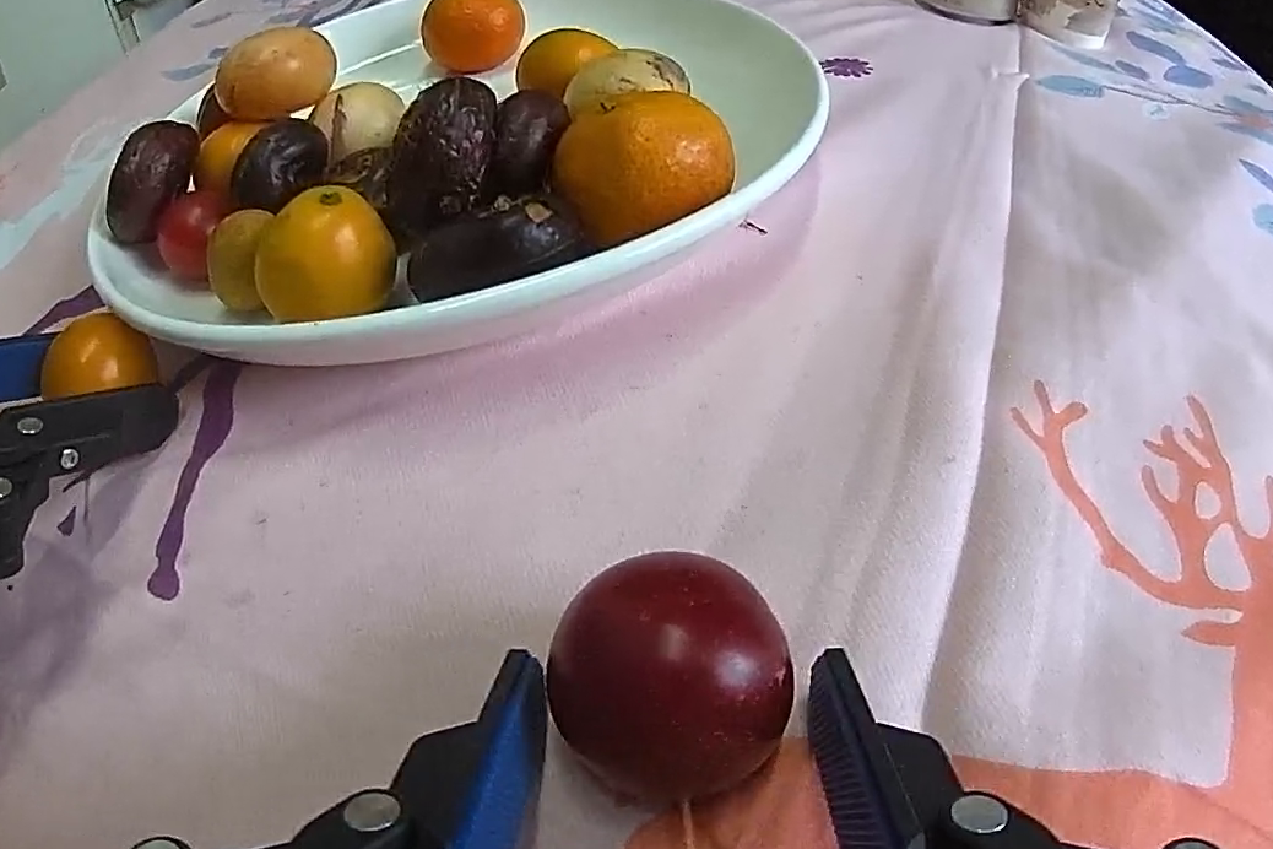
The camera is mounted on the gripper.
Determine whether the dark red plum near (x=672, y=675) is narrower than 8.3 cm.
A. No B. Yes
B.
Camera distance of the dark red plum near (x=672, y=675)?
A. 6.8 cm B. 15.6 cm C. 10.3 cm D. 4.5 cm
C.
